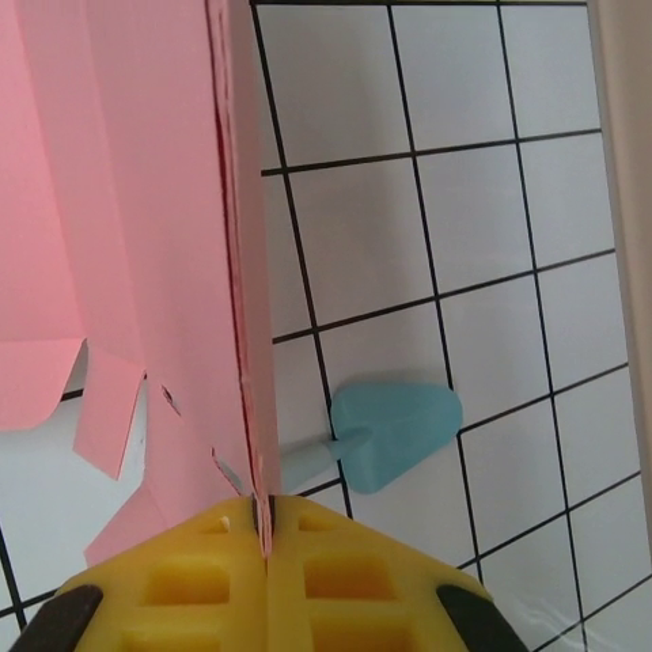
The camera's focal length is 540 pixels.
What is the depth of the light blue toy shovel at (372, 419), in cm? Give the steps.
Physical span ≈ 7.3 cm
Edges: (372, 379), (372, 492)
Span in pixels = 492 - 379 = 113 px
Depth = focal length · physical span / span in pixels = 540 · 7.3 / 113 = 34.9 cm
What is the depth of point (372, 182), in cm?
35.2
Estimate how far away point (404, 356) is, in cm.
36.6
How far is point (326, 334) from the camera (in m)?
0.341
